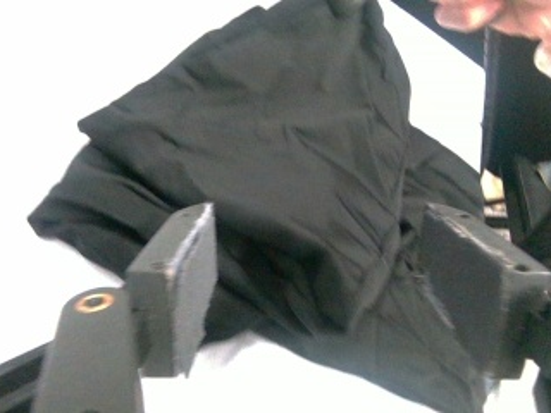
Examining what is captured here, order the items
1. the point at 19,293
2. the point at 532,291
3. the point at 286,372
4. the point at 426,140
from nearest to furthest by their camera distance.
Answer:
the point at 532,291 < the point at 19,293 < the point at 286,372 < the point at 426,140

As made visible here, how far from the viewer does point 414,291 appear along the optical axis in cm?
18.9

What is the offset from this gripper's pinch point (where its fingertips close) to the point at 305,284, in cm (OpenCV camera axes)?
(-0.1, 2.4, 3.5)

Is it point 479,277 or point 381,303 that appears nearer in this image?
point 479,277

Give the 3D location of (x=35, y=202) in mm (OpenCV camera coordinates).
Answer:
(-89, -2, 141)

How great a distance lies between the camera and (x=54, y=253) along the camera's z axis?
13.2 centimetres

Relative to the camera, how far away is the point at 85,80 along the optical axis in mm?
180

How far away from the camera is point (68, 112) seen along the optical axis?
167mm

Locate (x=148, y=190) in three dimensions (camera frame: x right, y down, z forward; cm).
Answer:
(-4.1, -0.5, 12.4)

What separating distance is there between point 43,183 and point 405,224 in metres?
0.180

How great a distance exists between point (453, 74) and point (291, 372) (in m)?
0.348

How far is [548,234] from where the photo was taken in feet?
1.303

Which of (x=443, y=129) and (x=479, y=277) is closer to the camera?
(x=479, y=277)

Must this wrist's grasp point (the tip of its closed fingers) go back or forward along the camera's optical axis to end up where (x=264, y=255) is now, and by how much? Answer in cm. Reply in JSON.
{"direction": "forward", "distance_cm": 2.6}

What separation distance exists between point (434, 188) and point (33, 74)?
0.768 ft

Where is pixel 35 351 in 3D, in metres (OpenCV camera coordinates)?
(-0.072, 0.044, 0.114)

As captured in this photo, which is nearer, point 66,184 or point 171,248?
point 171,248

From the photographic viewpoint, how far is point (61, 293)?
4.97 inches

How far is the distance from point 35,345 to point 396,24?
398mm

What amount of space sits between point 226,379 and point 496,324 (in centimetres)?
9.6

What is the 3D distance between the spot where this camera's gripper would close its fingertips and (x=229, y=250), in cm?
3.7

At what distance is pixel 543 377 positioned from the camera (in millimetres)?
62

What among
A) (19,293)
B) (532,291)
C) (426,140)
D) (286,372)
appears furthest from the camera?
(426,140)

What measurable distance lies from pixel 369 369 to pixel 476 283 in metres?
0.097

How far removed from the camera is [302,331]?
14.8 centimetres

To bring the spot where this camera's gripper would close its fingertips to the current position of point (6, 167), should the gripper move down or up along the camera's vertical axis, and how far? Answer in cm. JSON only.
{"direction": "up", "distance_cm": 2.2}

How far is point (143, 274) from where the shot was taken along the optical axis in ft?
0.222
